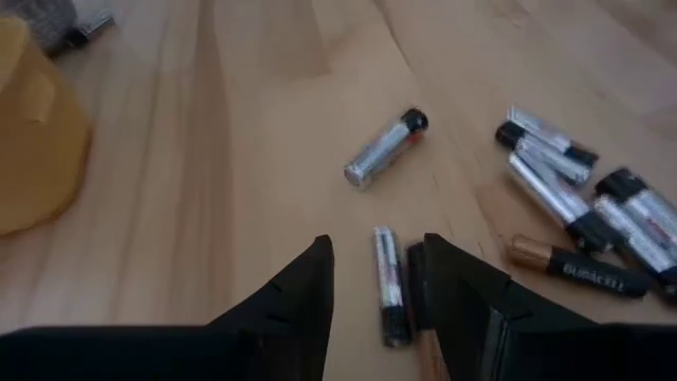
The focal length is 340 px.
the slim battery at <389, 286> or the spot at pixel <42, 72> farther away - the spot at pixel <42, 72>
direct distance the cells at <571, 212>–the spot at pixel <50, 109> - 23.7 cm
farther from viewpoint the spot at pixel <147, 95> vs the cells at <571, 212> - the spot at pixel <147, 95>
the slim battery at <389, 286>–the spot at pixel <42, 72> distance - 19.3 cm
depth of the spot at pixel <427, 52> - 21.5 cm
